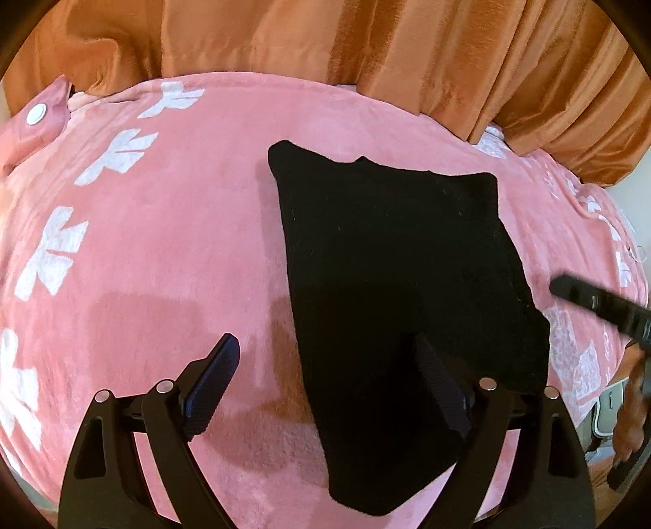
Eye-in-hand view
> Please tell me whether pixel (221, 147) or pixel (298, 352) is farther from the camera. Answer in a sentence.
Of the pair pixel (221, 147) and pixel (298, 352), the one farther out is pixel (221, 147).
> Looking at this photo, what's the depth of pixel (363, 439)? In millimetres, please. Answer in a sentence.
In camera coordinates, pixel (363, 439) has a depth of 109 millimeters.
> Of pixel (354, 333) and pixel (385, 264), which one is farther from the camera? Answer in a sentence.
Measured from the camera, the farther of pixel (385, 264) and pixel (354, 333) is pixel (385, 264).
> Pixel (266, 155) closer than 100 millimeters to the lens?
No.
> Please tell me the depth of pixel (239, 313) as seen from the camera. In millimetres, please. Answer in a sentence.
Pixel (239, 313) appears at a camera distance of 143 millimeters.
